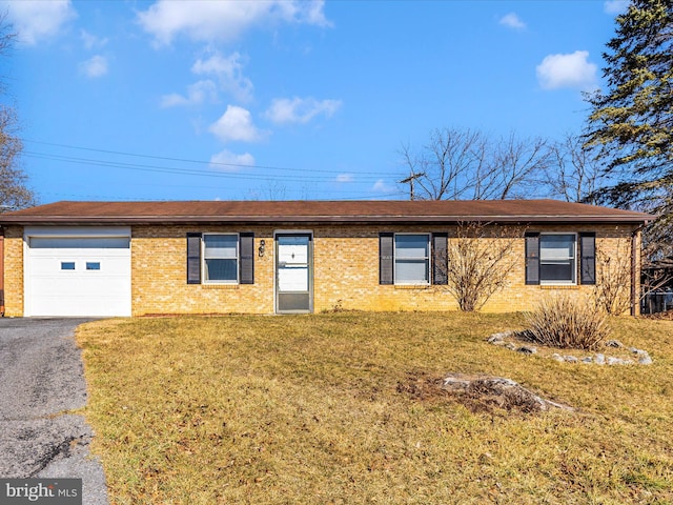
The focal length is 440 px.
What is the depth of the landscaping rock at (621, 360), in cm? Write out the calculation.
Opposite edges: (605, 360), (633, 360)
Actual size ≈ 42.6 cm
Size in pixels = 633 − 605 = 28 px
Distance = focal length × actual size / size in pixels = 440 × 42.6 / 28 = 669.4 cm
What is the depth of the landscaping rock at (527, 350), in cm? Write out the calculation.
Opposite edges: (517, 348), (537, 351)
Actual size ≈ 32.7 cm
Size in pixels = √((537 − 517)² + (351 − 348)²) = 20 px
Distance = focal length × actual size / size in pixels = 440 × 32.7 / 20 = 719.4 cm
